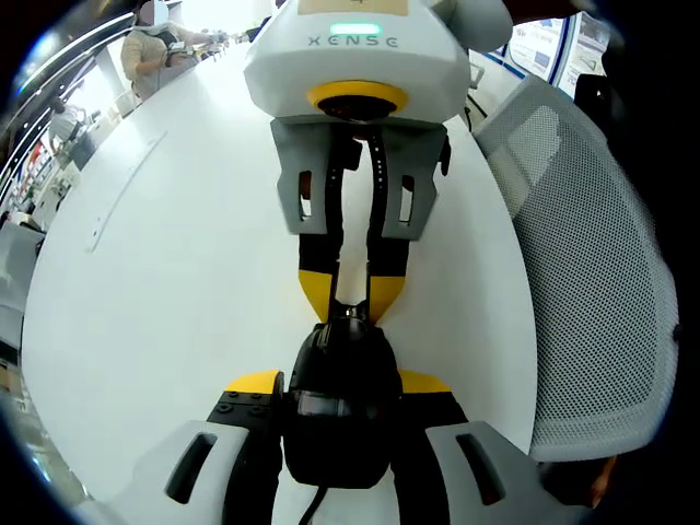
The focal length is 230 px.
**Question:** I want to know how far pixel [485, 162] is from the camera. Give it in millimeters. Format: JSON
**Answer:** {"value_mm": 253}

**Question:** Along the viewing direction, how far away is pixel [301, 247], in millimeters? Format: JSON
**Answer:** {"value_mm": 128}

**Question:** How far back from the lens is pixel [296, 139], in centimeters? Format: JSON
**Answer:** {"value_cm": 9.9}

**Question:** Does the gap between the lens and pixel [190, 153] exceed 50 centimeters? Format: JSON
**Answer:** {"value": false}

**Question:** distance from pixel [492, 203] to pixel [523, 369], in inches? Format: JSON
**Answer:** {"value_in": 7.1}

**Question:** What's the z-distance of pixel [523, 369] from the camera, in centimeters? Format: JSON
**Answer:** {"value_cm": 14.6}

